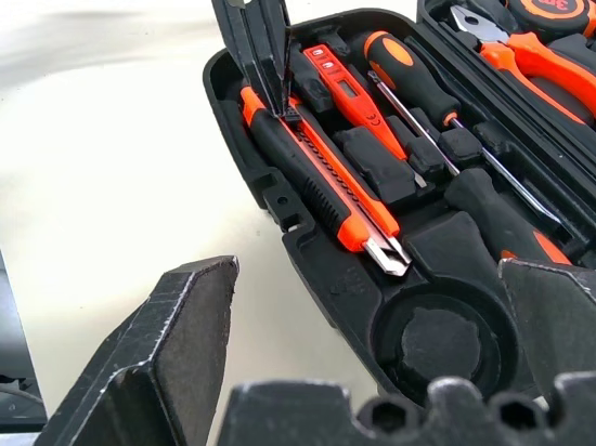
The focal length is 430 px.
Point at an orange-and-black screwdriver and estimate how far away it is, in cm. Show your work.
Position in the image: (509, 235)
Endpoints: (486, 245), (519, 214)
Size in the image = √((519 − 486)² + (245 − 214)²) = 45 px
Real size ≈ 2.2 cm
Depth = focal length × real size / size in the image = 430 × 2.2 / 45 = 21.0 cm
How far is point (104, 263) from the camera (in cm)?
21.9
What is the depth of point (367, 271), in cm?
18.9
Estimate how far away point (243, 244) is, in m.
0.226
